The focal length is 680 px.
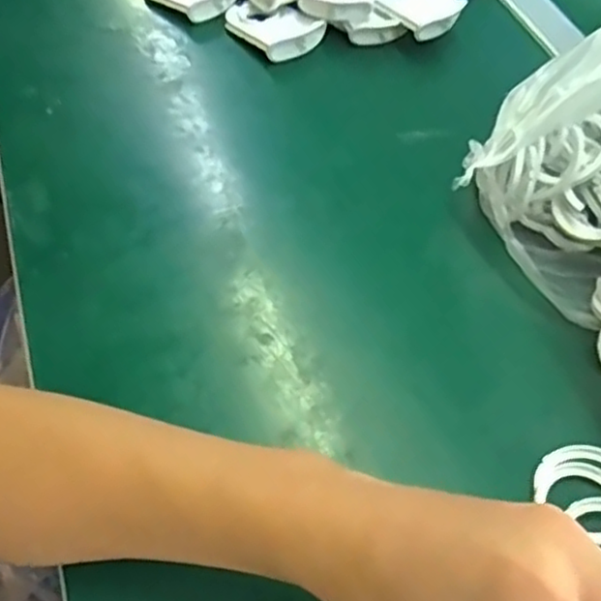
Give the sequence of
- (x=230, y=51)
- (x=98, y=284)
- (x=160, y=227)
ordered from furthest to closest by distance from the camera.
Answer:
(x=230, y=51) → (x=160, y=227) → (x=98, y=284)

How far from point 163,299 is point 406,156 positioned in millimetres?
213

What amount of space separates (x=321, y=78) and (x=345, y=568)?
0.425m

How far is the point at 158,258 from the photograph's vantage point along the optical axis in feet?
1.384

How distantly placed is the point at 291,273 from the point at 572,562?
263 mm

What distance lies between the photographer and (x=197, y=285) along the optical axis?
16.14 inches

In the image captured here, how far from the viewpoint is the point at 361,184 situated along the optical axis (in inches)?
18.93

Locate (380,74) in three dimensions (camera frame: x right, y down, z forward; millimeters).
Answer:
(63, -180, 564)

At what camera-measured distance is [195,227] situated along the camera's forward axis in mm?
442

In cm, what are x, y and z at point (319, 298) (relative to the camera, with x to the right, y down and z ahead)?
(1.1, 0.0, 42.6)

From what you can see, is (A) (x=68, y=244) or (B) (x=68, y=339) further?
(A) (x=68, y=244)

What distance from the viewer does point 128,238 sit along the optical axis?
427 mm

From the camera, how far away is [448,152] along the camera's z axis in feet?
1.664

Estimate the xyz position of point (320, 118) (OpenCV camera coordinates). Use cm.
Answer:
(1.4, -13.4, 51.8)

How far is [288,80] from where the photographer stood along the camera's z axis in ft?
1.803

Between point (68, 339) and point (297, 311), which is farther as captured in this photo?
point (297, 311)

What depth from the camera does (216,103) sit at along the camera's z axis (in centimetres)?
52.4

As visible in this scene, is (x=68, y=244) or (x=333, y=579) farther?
(x=68, y=244)

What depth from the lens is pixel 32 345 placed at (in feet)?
1.213

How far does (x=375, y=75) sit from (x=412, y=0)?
8.9 cm

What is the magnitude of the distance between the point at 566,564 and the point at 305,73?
450 millimetres

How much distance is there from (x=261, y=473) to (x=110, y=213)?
244 mm

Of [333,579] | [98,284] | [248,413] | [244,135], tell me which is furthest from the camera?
[244,135]
